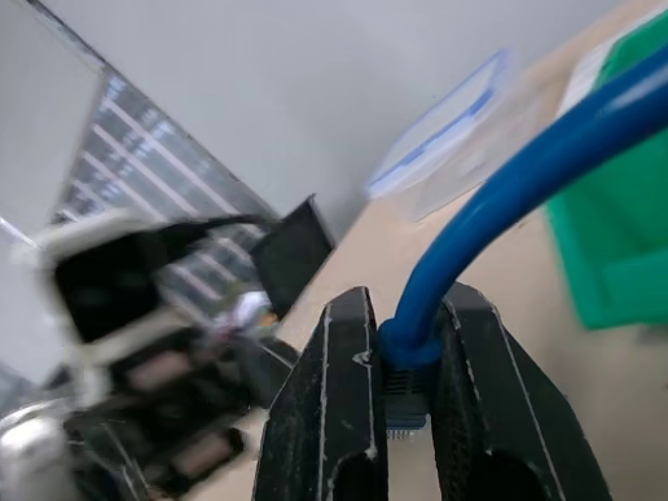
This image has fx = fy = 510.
How much distance separates the camera from point [84, 372]? -> Looks like 207 mm.
How far off is point [451, 488] from whoever took this picture? -> About 67 mm.
Point [625, 342] — depth? -> 212 mm or so.
How far away does point [238, 368] sit from the point where this was shot? -> 200 mm or so.
Find the depth of point [624, 236]. -> Roughly 221 mm from the viewpoint.
Order point [512, 75] and point [123, 355] by distance to the camera: which is closest? -> Point [123, 355] is the nearer one.
